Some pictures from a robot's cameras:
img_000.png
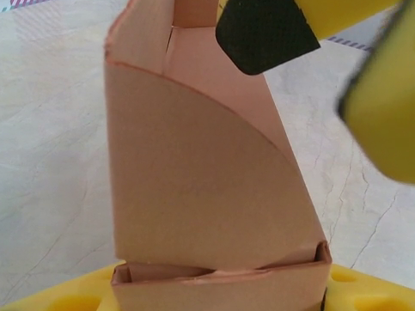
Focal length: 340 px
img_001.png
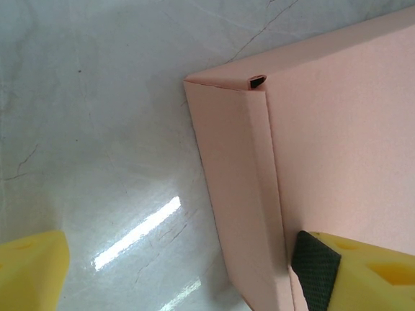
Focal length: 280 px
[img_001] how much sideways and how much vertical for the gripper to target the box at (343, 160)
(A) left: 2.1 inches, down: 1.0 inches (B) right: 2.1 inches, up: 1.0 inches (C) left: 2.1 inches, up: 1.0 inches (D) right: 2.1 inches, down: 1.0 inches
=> B
